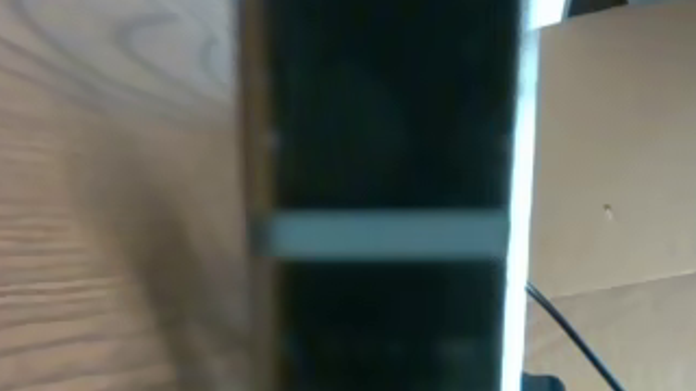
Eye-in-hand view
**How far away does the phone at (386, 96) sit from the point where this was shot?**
Around 46mm.

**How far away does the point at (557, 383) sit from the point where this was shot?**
Around 383mm.

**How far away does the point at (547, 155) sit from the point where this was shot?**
Around 1057mm.

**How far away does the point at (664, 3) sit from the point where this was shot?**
Around 1021mm.

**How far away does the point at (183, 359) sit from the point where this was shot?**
Around 486mm.

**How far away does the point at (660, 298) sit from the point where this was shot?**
Around 1006mm.

